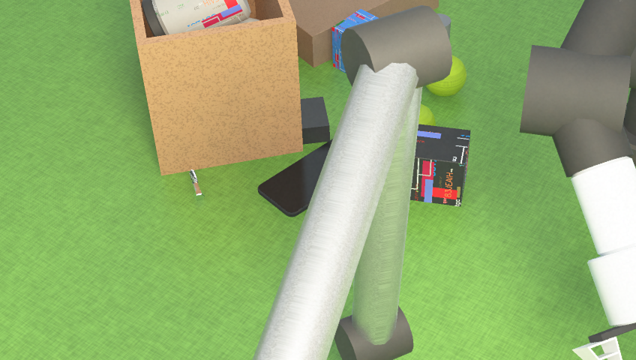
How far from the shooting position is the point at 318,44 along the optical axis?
5.107 feet

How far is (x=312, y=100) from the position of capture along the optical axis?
1.477 meters

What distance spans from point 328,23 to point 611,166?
0.731m

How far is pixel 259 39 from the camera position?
1.297 m

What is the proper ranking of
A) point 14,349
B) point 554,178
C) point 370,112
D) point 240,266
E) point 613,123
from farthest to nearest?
point 554,178 > point 240,266 > point 14,349 > point 613,123 > point 370,112

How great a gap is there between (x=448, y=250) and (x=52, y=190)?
543 millimetres

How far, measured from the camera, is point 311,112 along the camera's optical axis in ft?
4.783

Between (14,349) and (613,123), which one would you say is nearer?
(613,123)

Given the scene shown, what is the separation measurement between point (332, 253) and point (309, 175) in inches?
29.11

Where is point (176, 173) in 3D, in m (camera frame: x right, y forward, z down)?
(-0.195, 1.417, -0.009)

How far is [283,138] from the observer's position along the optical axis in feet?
4.653

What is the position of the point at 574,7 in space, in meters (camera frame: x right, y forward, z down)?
(0.419, 1.675, -0.281)

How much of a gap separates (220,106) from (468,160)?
13.73 inches

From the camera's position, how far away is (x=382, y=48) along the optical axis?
72.8cm

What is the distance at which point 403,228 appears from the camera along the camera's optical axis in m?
0.892

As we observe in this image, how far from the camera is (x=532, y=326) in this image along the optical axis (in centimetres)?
120.7

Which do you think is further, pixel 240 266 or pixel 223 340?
pixel 240 266

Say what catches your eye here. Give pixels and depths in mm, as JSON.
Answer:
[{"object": "block", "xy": [314, 121], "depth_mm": 1443}, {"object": "jar", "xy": [193, 14], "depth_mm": 1317}, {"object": "bolt", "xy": [197, 192], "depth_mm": 1371}]
